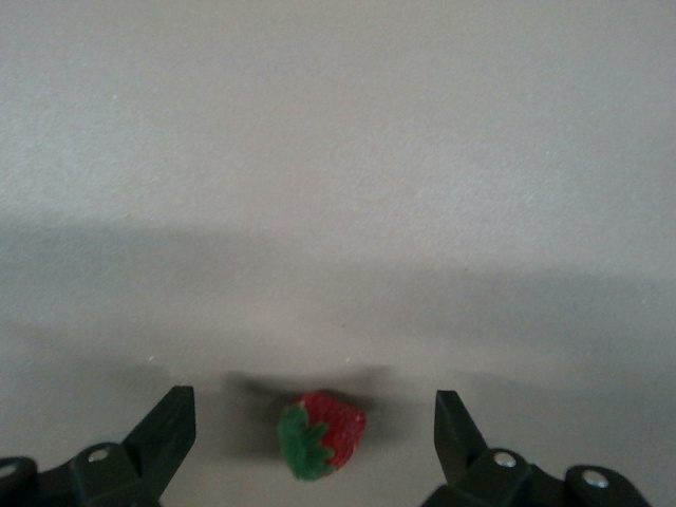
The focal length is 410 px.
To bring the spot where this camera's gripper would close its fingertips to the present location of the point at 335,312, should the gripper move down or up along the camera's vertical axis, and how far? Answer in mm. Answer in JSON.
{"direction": "up", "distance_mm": 39}

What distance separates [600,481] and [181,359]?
0.147 m

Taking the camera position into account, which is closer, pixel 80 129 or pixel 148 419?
pixel 148 419

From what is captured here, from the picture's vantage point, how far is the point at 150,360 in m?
0.167

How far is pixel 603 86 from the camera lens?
0.580 feet

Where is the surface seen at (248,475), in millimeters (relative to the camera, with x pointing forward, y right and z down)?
(174, -40, 93)

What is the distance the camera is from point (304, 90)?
165 millimetres

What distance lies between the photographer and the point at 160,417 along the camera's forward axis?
12.5 centimetres

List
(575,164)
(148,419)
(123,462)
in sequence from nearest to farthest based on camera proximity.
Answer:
(123,462)
(148,419)
(575,164)

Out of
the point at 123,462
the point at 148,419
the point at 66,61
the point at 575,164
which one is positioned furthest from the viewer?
the point at 575,164

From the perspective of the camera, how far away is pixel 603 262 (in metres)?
0.183

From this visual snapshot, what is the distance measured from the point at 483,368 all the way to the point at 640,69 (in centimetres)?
14.8

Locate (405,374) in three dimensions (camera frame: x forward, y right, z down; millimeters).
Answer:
(178, 28, 51)

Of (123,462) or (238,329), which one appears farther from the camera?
(238,329)

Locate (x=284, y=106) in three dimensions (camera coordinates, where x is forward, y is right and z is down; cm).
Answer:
(16.5, -2.3, -6.1)

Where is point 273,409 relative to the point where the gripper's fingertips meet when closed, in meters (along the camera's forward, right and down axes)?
(0.009, -0.019, 0.002)

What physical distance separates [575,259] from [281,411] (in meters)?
0.145

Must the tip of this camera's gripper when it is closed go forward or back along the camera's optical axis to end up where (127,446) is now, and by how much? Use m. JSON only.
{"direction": "back", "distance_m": 0.050}

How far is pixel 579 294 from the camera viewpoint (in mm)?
183

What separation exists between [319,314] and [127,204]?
0.089 m

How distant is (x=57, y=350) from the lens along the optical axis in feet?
0.535

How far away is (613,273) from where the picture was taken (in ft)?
0.603

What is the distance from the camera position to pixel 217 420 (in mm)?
171

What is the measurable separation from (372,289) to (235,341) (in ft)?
0.201

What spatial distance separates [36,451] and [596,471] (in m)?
0.199

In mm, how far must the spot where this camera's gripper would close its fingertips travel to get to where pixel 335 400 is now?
10
